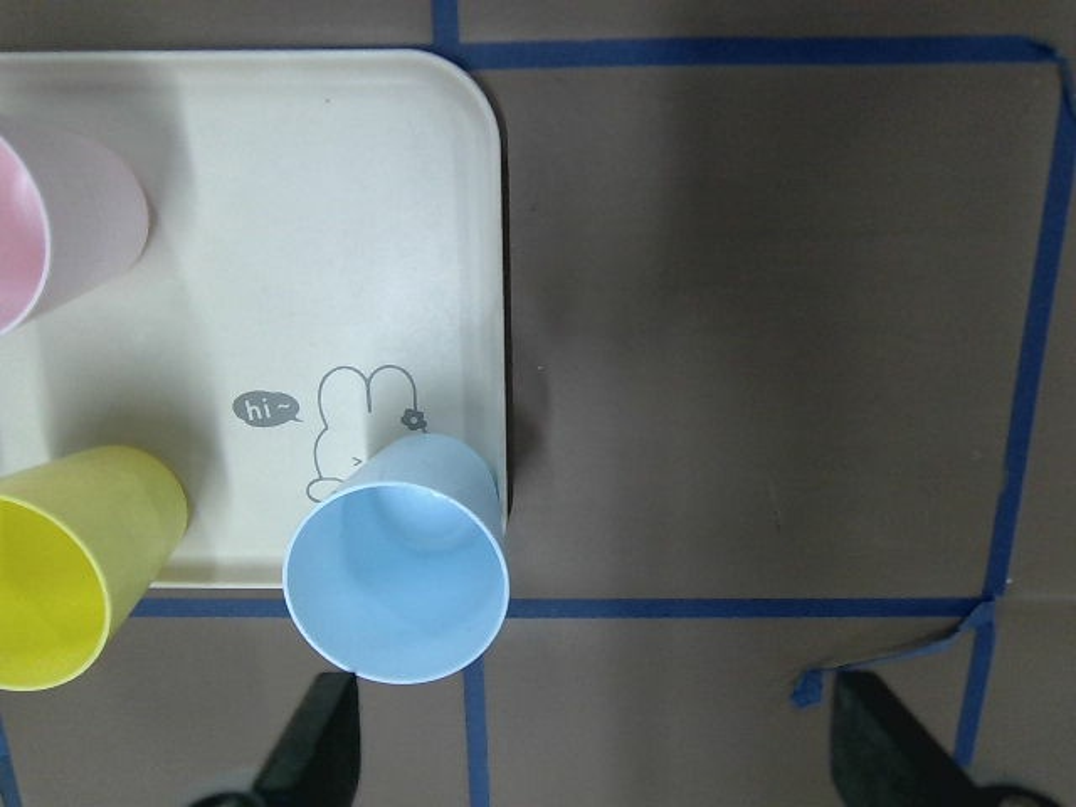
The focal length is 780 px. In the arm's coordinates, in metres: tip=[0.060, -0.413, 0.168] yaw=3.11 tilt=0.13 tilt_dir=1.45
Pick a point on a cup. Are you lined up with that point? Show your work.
Cup: at (394, 564)
Where the gripper would land: (577, 437)
Offset right in the image ≈ -0.078 m
Offset up in the image ≈ -0.045 m
Image right, in the arm's axes = (cos(yaw), sin(yaw)) = (cos(3.11), sin(3.11)) = (-1.000, 0.032)
Image up, in the arm's axes = (-sin(yaw), cos(yaw)) = (-0.032, -1.000)
Move = offset right × image right + offset up × image up = -0.078 × (-1.000, 0.032) + (-0.045) × (-0.032, -1.000) = (0.079, 0.043) m
Goal = tip + move = (0.060, -0.413) + (0.079, 0.043) = (0.139, -0.370) m
Distance to move = √(0.079² + 0.043²) = 0.090 m
Lined up (within 0.02 m)? 0.090 ≥ 0.02, so no
